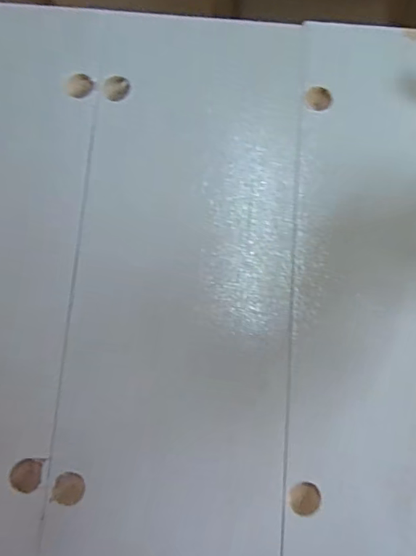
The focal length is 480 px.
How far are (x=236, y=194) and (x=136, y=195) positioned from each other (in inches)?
4.46

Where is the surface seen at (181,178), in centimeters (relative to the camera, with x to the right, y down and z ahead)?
(-2.4, -11.1, 58.1)

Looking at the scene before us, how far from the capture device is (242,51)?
2.051 ft

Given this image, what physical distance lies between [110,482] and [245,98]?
0.471 meters

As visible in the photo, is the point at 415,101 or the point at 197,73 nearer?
the point at 415,101

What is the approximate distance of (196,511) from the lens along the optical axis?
19.66 inches

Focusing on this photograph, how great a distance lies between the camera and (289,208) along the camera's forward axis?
576 millimetres

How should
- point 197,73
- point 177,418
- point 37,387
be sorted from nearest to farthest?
point 177,418 → point 197,73 → point 37,387

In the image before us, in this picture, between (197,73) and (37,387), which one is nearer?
(197,73)

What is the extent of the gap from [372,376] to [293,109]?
1.102ft

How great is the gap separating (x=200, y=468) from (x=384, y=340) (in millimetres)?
246

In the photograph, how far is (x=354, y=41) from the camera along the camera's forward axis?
0.594m

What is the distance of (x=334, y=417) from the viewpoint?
0.504 m

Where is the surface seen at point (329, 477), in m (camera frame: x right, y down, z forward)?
(0.133, 0.216, 0.489)

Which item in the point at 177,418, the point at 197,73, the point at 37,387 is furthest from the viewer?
the point at 37,387

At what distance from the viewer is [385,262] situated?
1.778 ft

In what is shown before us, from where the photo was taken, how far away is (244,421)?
0.513 m

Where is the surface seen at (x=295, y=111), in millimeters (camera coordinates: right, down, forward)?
(114, -201, 598)

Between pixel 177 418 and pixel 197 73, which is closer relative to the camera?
pixel 177 418

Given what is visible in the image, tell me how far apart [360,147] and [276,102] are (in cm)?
11.7

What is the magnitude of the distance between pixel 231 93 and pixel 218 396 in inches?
14.42

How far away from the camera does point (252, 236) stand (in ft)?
1.861

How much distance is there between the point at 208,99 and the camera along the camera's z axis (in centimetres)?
61.4
